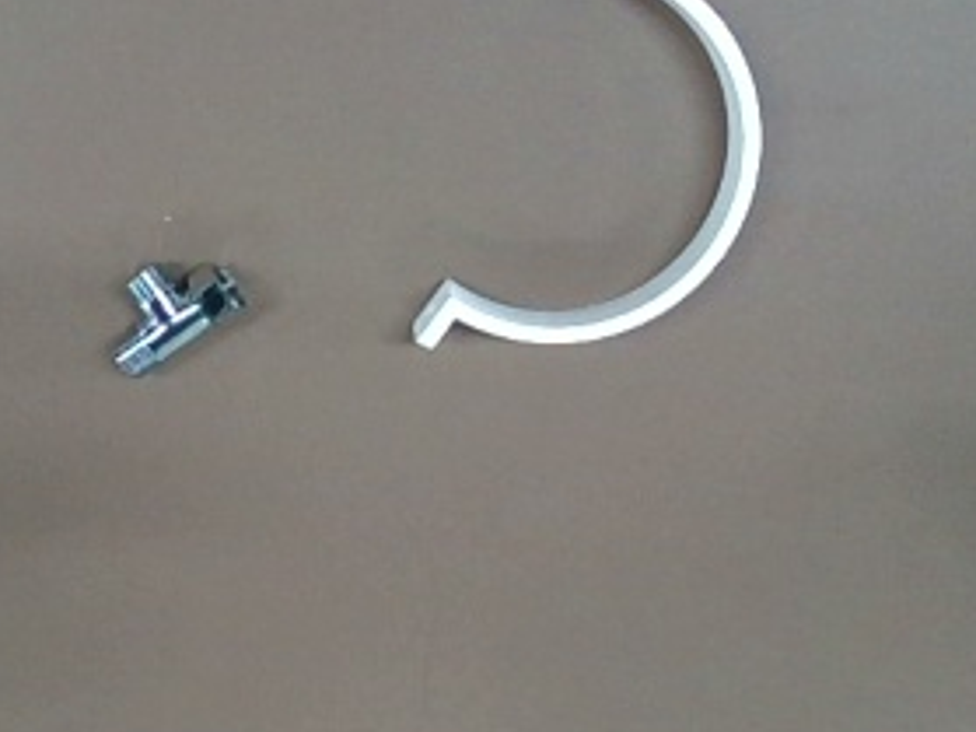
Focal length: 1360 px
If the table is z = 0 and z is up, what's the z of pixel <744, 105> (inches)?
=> It's 0.6 inches up.
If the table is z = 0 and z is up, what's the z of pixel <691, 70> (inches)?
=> It's 0.0 inches up.
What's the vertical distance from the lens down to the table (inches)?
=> It's 22.1 inches up.
